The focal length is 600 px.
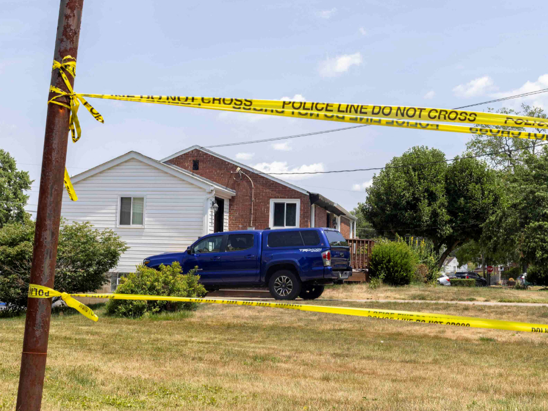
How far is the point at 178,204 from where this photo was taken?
23525 millimetres

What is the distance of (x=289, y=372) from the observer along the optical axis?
6.90 m

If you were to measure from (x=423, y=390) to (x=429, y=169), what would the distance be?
35439 millimetres

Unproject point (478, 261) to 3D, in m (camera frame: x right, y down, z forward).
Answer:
(25.64, 7.02, 75.07)

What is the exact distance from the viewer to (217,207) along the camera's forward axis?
24156 mm

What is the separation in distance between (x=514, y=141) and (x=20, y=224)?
154ft

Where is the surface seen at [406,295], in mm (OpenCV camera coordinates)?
(4019, 2749, 18171)

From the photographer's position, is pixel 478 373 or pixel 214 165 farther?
pixel 214 165

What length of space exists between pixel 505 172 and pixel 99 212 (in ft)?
124

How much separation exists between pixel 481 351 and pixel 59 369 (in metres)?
6.09

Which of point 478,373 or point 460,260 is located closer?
point 478,373

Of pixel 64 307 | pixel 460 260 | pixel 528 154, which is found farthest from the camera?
pixel 460 260

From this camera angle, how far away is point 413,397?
5.66 m

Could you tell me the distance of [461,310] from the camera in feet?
46.9

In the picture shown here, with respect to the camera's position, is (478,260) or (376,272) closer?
(376,272)

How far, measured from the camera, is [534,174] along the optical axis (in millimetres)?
33373

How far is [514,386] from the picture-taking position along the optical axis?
6.34m

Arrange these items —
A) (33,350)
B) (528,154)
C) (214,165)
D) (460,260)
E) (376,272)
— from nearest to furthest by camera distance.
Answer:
(33,350), (376,272), (214,165), (528,154), (460,260)

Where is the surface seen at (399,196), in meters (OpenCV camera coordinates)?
(8.41, -0.61, 40.07)

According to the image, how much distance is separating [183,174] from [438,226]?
22.4 metres

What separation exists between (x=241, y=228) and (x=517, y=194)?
17332mm

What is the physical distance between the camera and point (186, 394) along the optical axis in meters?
5.52

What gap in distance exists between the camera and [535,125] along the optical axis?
14.5 ft
